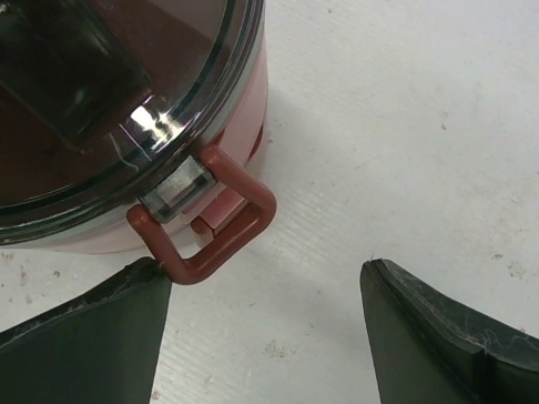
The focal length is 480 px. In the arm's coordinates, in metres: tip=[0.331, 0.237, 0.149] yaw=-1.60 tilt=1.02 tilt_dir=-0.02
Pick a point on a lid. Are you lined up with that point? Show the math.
Lid: at (26, 63)
Where the gripper would land if it went straight down: (270, 272)
Error right in the image ≈ -0.048 m
Error up in the image ≈ 0.041 m
Image right, in the arm's axes = (cos(yaw), sin(yaw)) = (cos(-1.60), sin(-1.60)) = (-0.029, -1.000)
Image up, in the arm's axes = (-sin(yaw), cos(yaw)) = (1.000, -0.029)
Move = error right × image right + error up × image up = -0.048 × (-0.029, -1.000) + 0.041 × (1.000, -0.029) = (0.042, 0.047) m
New position = tip + move = (0.331, 0.237) + (0.042, 0.047) = (0.373, 0.284) m
Length of the move = √(0.042² + 0.047²) = 0.063 m
Lined up (within 0.02 m)? 0.063 ≥ 0.02, so no
